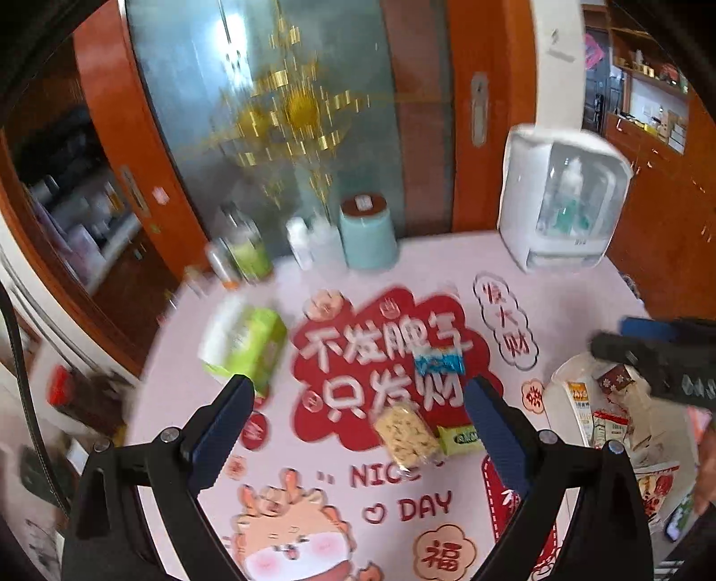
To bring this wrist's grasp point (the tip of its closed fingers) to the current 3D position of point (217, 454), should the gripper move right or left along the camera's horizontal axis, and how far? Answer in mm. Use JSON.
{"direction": "left", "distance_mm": 47}

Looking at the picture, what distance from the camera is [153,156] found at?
40.8 centimetres

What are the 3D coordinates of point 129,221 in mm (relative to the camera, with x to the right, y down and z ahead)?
(-1291, -463, 1122)

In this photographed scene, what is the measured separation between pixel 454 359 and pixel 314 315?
0.860 feet

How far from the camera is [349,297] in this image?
0.53 meters

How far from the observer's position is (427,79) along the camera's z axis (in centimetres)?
38.3

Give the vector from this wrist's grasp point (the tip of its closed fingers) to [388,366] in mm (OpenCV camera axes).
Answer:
(51, 65, 290)

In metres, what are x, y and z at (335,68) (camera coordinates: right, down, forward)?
(-0.037, -0.425, 0.362)

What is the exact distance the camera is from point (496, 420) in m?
0.08

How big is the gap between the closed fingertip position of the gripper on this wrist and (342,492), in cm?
27.6

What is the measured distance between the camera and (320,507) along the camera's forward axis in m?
0.29

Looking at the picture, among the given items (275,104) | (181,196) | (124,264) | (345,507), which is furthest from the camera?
(124,264)

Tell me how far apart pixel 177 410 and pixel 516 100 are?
892 millimetres

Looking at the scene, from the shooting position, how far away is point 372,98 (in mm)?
415

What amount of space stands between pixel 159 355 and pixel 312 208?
48.4 cm

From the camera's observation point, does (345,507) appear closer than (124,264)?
Yes

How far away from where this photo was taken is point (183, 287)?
64.3 centimetres

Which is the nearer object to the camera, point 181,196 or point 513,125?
point 513,125

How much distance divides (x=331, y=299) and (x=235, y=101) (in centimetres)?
44.8

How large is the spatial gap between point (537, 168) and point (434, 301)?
0.31m

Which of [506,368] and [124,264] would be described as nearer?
[506,368]

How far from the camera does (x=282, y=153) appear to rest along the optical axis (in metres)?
0.48

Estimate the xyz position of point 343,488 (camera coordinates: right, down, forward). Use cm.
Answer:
(-1.6, 24.6, 30.5)

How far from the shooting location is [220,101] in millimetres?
378

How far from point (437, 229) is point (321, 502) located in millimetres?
624

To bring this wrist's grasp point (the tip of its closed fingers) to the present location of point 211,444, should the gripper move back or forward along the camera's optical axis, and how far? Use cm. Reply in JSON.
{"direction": "back", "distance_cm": 5.8}

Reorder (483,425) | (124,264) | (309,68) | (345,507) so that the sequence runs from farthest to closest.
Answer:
(124,264) > (309,68) > (345,507) > (483,425)
